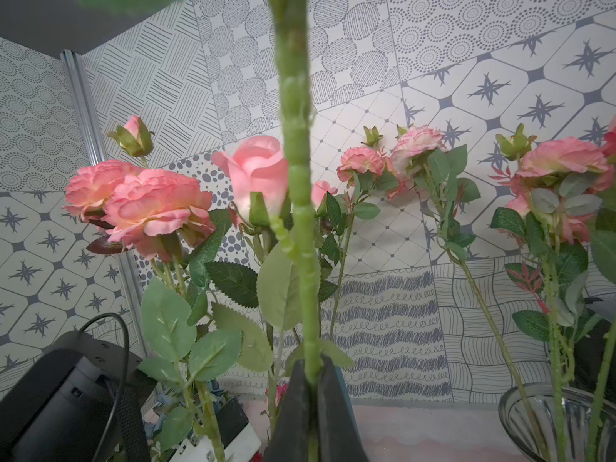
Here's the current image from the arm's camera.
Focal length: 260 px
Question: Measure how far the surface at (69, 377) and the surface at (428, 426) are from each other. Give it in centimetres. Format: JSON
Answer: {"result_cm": 56.1}

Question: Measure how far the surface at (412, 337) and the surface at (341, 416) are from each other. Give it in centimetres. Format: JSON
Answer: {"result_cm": 55.5}

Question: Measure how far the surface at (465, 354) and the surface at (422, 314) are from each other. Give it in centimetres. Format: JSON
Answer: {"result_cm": 10.9}

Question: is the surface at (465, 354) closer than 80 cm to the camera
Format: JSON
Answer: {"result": true}

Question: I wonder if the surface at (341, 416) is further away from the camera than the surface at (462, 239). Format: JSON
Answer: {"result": false}

